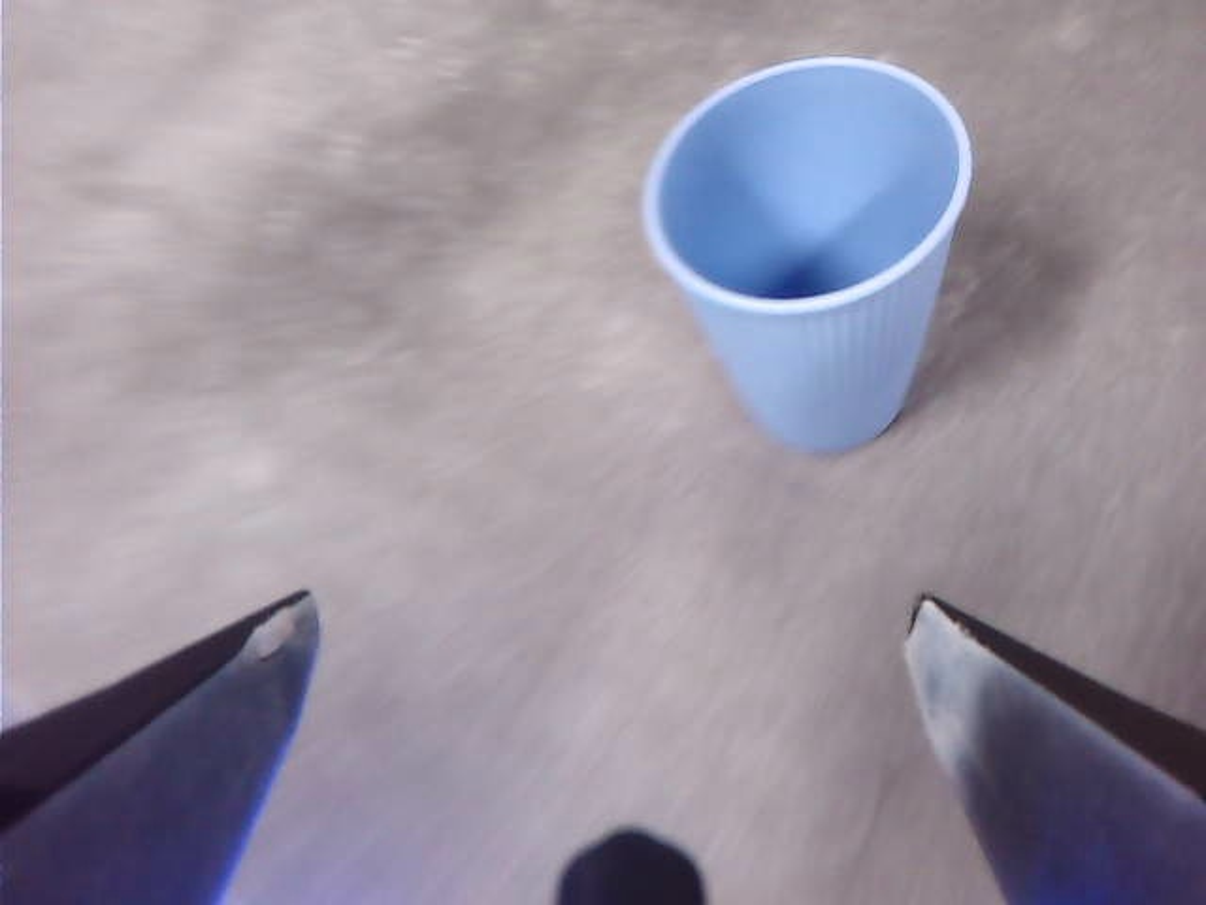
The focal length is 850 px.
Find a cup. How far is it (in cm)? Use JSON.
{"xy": [805, 197], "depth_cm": 26.2}
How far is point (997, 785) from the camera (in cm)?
8.8
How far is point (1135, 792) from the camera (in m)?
0.07
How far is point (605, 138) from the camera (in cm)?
39.5
